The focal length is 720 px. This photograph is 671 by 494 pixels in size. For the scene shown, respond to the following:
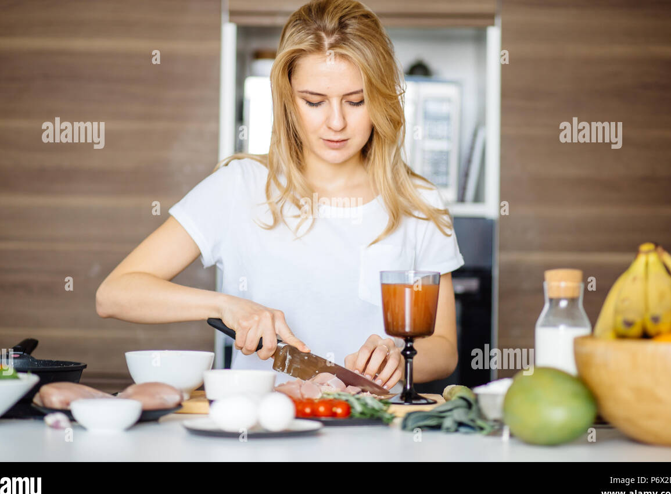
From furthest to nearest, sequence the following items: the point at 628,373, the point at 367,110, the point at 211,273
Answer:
the point at 211,273 > the point at 367,110 > the point at 628,373

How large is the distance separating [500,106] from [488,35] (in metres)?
0.29

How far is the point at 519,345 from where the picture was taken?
8.86 ft

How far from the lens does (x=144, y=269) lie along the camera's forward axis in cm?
171

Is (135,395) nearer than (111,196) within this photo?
Yes

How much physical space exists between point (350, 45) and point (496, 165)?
124 cm

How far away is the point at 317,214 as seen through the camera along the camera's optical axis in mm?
1888

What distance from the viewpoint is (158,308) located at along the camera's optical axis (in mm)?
1619

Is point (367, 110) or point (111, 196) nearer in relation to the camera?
point (367, 110)

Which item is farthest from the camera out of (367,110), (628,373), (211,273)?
(211,273)

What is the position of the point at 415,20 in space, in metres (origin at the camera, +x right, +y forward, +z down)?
(0.30, 2.74, -0.86)

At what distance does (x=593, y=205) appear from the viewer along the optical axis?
2750 millimetres

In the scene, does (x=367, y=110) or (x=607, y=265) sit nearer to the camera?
(x=367, y=110)

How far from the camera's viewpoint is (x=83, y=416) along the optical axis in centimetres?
86

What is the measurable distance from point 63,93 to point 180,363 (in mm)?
1893

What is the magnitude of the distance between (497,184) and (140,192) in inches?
53.1

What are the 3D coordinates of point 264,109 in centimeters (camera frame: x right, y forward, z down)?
(-27, 277, -53)

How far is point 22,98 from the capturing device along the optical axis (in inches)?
107

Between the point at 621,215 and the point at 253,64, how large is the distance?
1580mm

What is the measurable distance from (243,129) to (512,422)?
2131 millimetres

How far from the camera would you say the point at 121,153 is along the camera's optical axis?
272 centimetres

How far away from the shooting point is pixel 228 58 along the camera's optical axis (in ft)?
8.97
